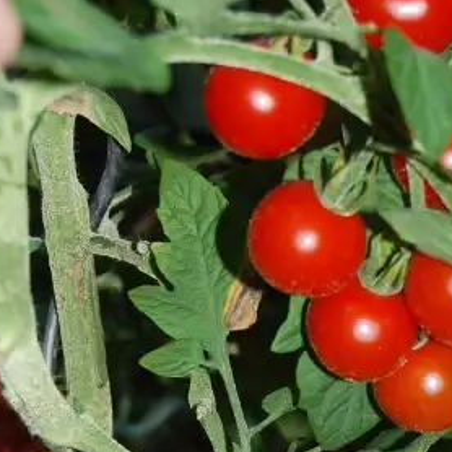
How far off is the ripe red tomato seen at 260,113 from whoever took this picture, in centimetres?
46.5cm
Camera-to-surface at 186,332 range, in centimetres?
52.7cm
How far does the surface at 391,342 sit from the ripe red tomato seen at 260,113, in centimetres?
6.9cm
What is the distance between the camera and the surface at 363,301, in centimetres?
49.3cm
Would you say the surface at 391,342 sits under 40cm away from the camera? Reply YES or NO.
NO
